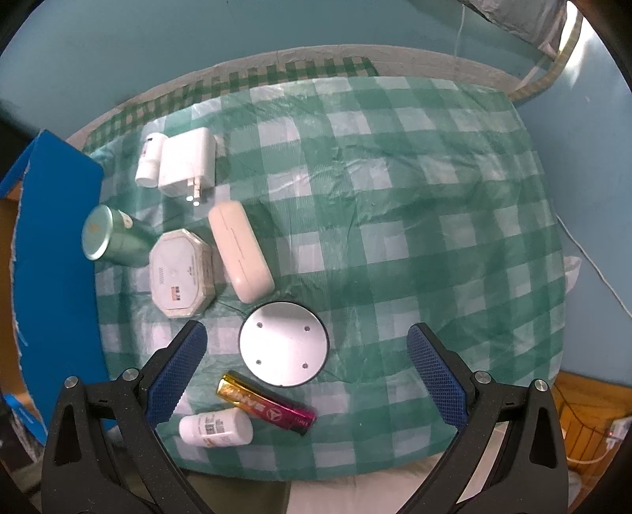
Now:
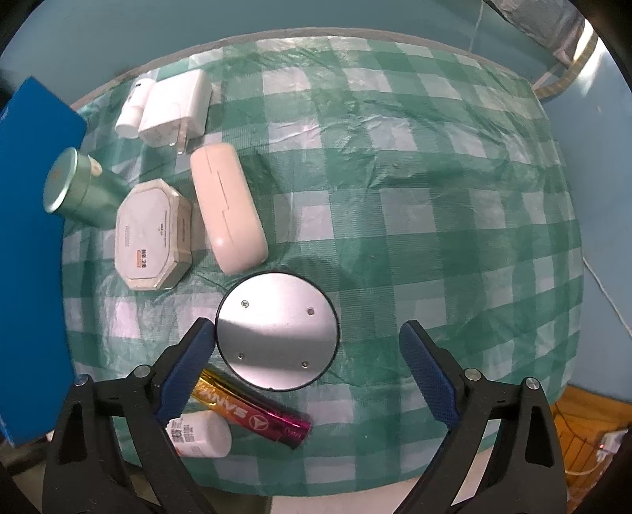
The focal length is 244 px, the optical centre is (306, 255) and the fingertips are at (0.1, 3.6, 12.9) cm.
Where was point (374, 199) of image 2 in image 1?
[356, 235]
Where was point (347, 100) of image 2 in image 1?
[332, 147]
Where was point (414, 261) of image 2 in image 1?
[391, 282]
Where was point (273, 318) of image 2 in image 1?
[280, 334]
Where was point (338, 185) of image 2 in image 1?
[326, 226]
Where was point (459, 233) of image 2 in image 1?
[430, 256]
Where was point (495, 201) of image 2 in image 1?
[466, 223]
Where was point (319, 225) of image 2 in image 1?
[313, 260]
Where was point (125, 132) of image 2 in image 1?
[144, 183]
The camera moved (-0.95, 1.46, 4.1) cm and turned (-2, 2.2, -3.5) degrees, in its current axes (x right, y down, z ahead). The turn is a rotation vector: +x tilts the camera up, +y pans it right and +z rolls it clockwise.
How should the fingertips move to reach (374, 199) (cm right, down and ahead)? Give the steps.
Match in image 1: (356, 235)
Lens distortion: too large to triangulate
Estimated depth ≈ 14.1 cm
Right of the camera ≈ 4.1 cm
Down from the camera ≈ -3.4 cm
Offset = (right, down, depth) - fingertips = (4.1, -3.4, 14.1) - (0.1, 3.6, 12.9) = (4.0, -7.0, 1.2) cm
Would the fingertips close on that exact spot? no
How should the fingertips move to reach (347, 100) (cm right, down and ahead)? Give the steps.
Match in image 1: (332, 147)
Lens distortion: too large to triangulate
Estimated depth ≈ 14.9 cm
Right of the camera ≈ 3.0 cm
Down from the camera ≈ -11.2 cm
Offset = (right, down, depth) - fingertips = (3.0, -11.2, 14.9) - (0.1, 3.6, 12.9) = (2.9, -14.8, 2.0) cm
Would the fingertips close on that exact spot? no
